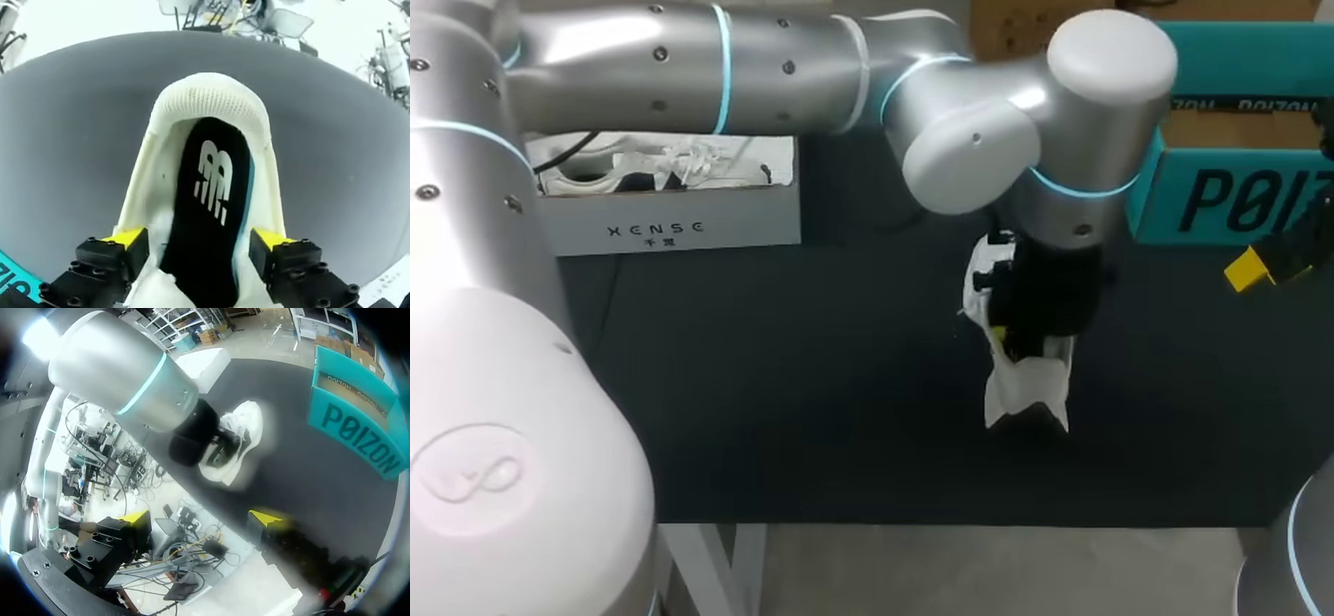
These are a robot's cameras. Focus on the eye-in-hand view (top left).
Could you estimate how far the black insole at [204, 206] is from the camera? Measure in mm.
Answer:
Estimated at 134 mm.
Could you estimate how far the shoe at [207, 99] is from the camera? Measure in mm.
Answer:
Estimated at 85 mm.
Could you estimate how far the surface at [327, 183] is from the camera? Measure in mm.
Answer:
Estimated at 185 mm.
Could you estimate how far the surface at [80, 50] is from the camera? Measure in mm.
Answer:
Estimated at 163 mm.
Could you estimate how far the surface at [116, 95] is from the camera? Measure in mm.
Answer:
Estimated at 169 mm.
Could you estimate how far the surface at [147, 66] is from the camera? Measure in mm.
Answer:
Estimated at 169 mm.
